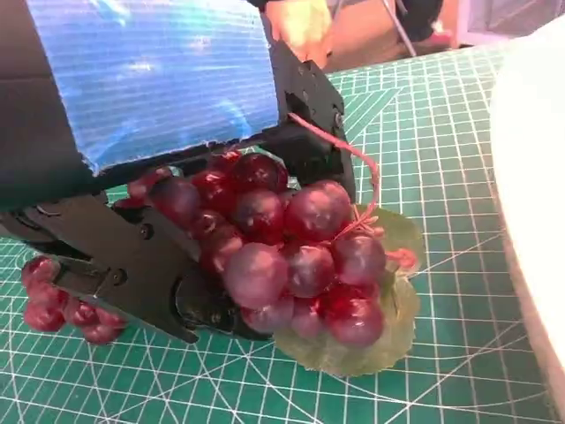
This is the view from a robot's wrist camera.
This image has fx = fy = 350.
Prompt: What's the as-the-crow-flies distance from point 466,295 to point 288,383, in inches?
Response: about 3.0in

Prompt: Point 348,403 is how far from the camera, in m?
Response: about 0.118m

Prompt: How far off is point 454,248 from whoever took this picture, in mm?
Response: about 148mm

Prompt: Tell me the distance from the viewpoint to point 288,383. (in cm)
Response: about 12.9cm

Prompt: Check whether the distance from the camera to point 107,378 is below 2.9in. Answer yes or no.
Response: no

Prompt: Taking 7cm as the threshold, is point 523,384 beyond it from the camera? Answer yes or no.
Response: yes

